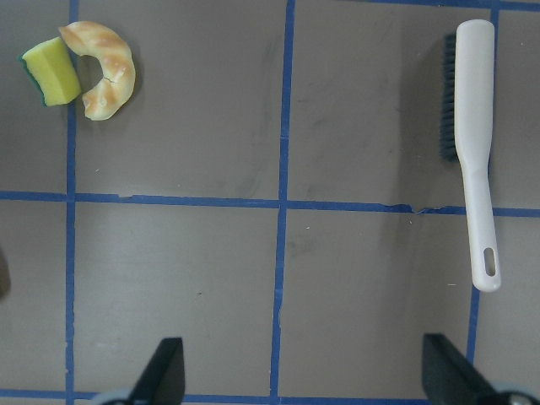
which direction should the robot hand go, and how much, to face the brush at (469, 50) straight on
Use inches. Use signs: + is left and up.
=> -7.4, 7.5
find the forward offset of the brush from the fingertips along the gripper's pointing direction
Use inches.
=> 10.0
